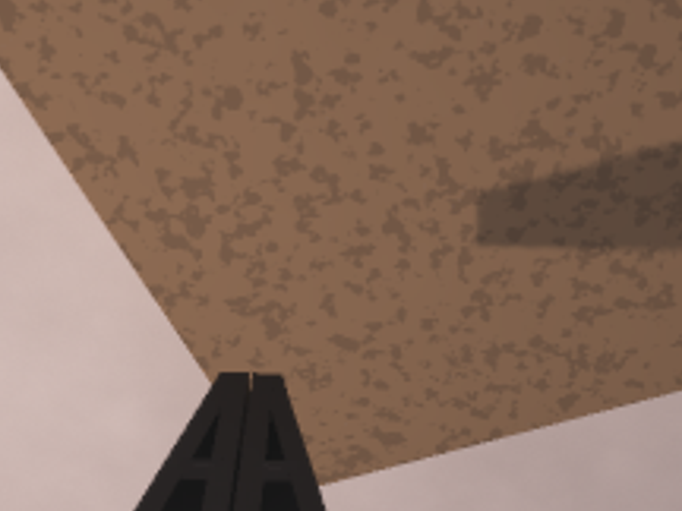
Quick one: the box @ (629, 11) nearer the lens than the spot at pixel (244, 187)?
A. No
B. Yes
B.
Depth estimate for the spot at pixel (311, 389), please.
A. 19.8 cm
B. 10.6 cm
A.
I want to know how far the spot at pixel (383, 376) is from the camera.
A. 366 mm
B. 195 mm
B.
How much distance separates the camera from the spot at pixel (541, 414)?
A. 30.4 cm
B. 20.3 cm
B.
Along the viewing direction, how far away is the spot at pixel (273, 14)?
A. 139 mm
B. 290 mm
A.
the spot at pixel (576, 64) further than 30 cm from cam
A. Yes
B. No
B.
